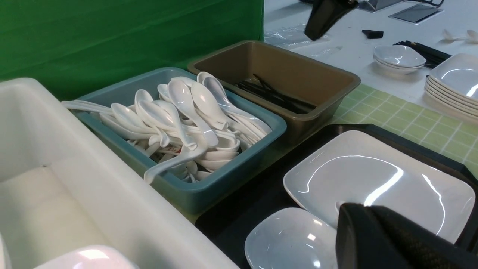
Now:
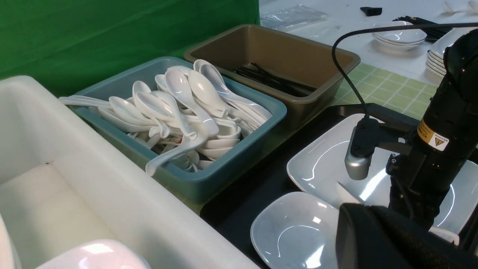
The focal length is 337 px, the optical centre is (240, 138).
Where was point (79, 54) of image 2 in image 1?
[84, 60]
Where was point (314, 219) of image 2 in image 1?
[309, 235]
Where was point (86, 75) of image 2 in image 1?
[90, 80]
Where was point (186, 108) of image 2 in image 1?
[187, 118]
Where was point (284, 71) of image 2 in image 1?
[285, 88]
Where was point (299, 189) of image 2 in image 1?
[296, 204]
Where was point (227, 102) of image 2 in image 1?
[228, 114]
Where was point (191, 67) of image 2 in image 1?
[194, 79]
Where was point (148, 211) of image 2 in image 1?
[145, 218]
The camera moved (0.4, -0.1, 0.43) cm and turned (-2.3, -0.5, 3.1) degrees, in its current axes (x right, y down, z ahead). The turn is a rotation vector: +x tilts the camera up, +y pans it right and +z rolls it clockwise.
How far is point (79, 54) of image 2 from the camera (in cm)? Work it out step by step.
Match in image 1: (84, 60)
Lens distortion: small
Corrected for the turn = (84, 60) rotated by (2.3, 0.5, -3.1) degrees = (82, 55)
Disparity in x = 82 − 79 = 3 px, too small to triangulate
Depth by eye ≈ 58.9 cm
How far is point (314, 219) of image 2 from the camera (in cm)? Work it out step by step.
Match in image 1: (309, 235)
Lens distortion: small
Corrected for the turn = (309, 235) rotated by (2.3, 0.5, -3.1) degrees = (316, 217)
Disparity in x = 316 − 314 = 2 px, too small to triangulate
Depth by eye ≈ 46.5 cm
